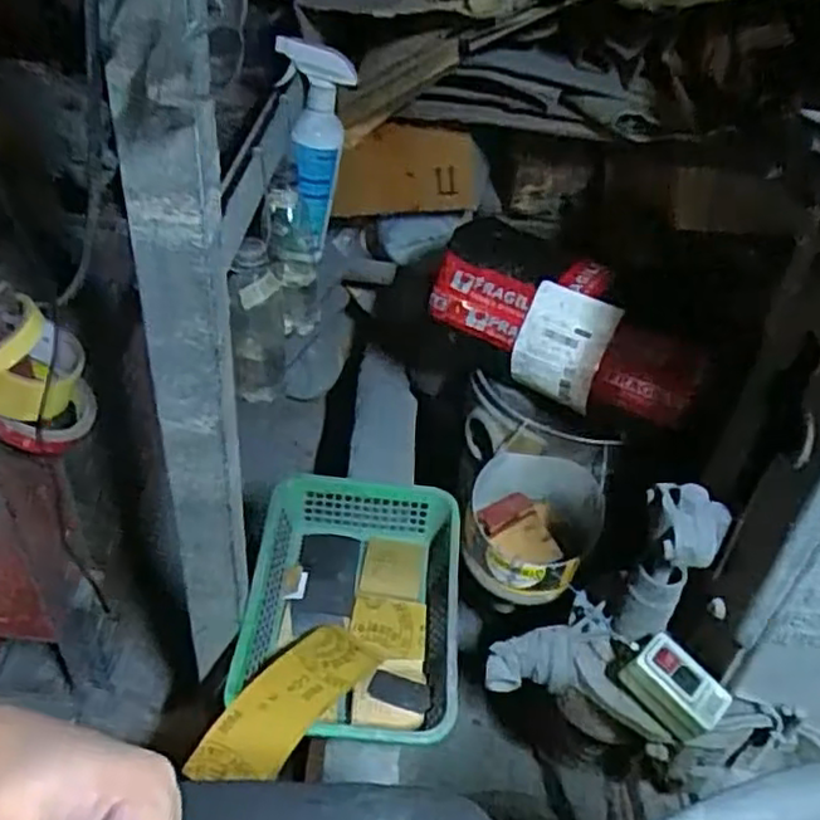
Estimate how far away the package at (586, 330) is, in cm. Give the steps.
Edge pixels: (432, 288), (694, 401)
True size ≈ 32.9 cm
Apparent size = √((694 - 432)² + (401 - 288)²) = 285 px
Focal length ≈ 790 px
Depth = focal length × true size / apparent size = 790 × 32.9 / 285 = 91.2 cm
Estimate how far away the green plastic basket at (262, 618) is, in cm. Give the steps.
Edge pixels: (340, 478), (340, 739)
True size ≈ 28.2 cm
Apparent size = 739 - 478 = 261 px
Depth = focal length × true size / apparent size = 790 × 28.2 / 261 = 85.4 cm
